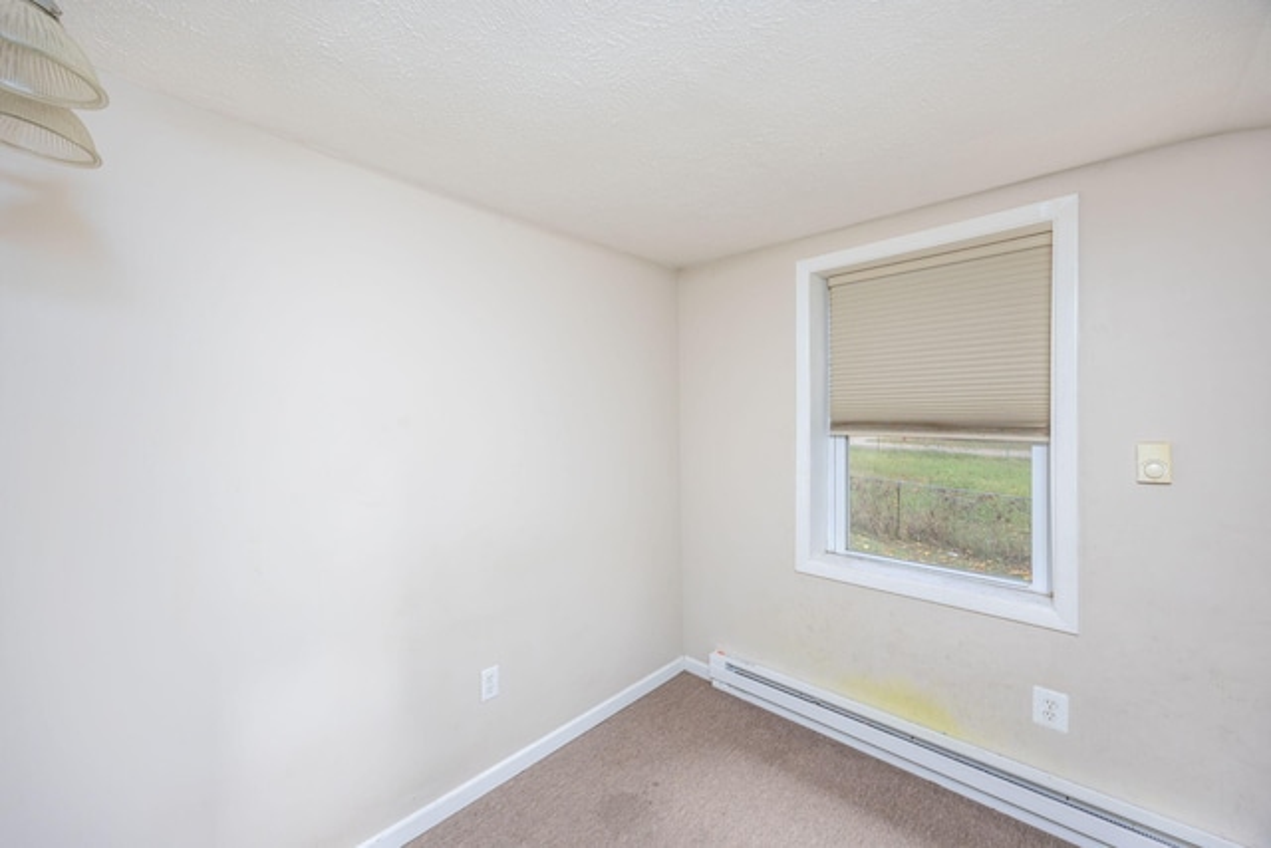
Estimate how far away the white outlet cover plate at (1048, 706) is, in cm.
176.5
